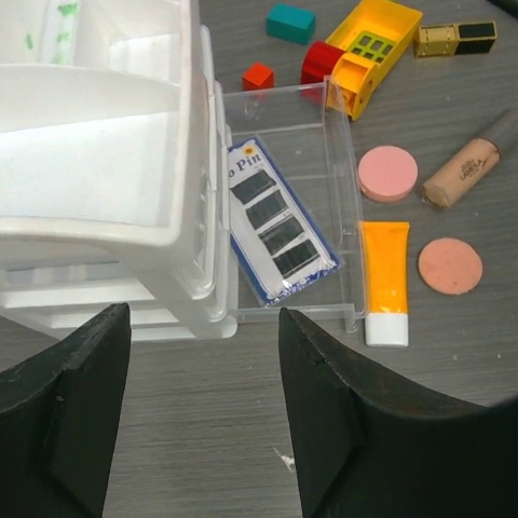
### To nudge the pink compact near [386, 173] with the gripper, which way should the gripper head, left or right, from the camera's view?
Right

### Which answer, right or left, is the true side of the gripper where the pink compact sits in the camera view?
Right

